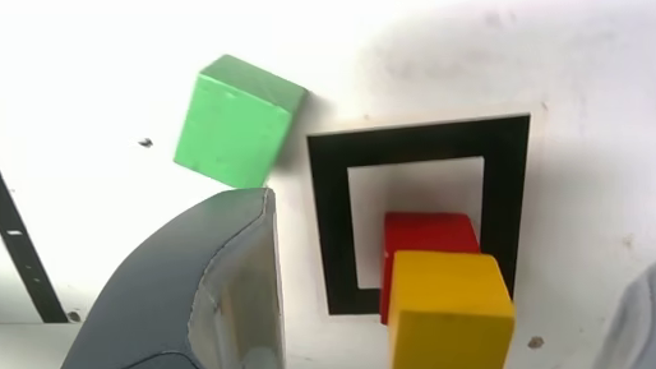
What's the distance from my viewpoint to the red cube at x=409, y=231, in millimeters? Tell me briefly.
The red cube at x=409, y=231 sits 228 millimeters from the camera.
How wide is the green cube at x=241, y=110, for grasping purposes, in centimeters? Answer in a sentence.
A grasp on the green cube at x=241, y=110 requires a jaw opening of about 3.9 centimeters.
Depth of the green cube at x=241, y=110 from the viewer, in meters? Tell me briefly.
The green cube at x=241, y=110 sits 0.191 meters from the camera.
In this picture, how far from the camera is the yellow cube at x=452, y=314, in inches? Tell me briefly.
The depth of the yellow cube at x=452, y=314 is 6.9 inches.
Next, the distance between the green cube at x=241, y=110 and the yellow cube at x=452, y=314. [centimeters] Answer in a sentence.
Taking depth into account, the green cube at x=241, y=110 and the yellow cube at x=452, y=314 are 10.8 centimeters apart.
